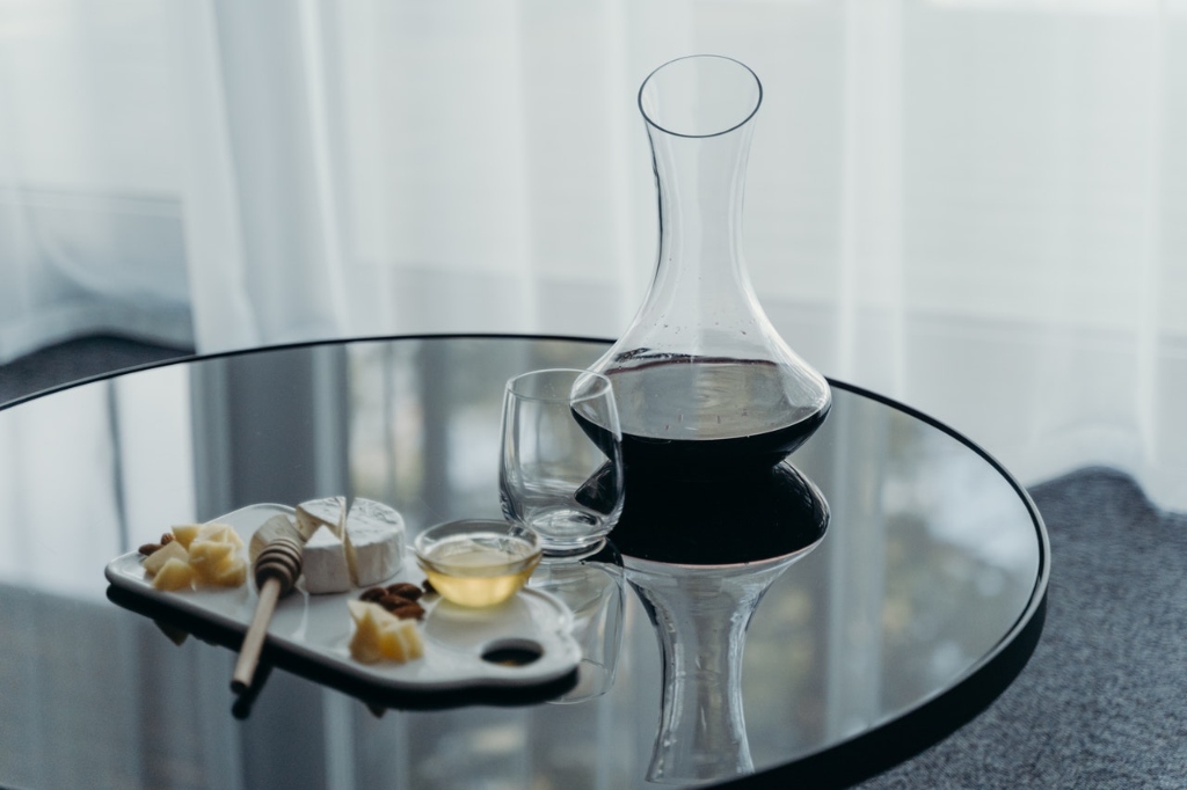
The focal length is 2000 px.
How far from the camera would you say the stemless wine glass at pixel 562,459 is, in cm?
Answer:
127 centimeters
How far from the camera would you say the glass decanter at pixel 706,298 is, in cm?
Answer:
138 centimeters
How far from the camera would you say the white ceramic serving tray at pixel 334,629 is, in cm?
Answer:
117 centimeters
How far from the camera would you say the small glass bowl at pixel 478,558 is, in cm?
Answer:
121 centimeters
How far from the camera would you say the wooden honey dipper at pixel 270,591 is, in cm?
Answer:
119 centimeters
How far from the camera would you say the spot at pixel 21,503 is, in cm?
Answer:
142 centimeters
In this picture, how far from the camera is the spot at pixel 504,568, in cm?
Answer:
119 centimeters
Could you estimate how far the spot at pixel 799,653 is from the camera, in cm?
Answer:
120 centimeters
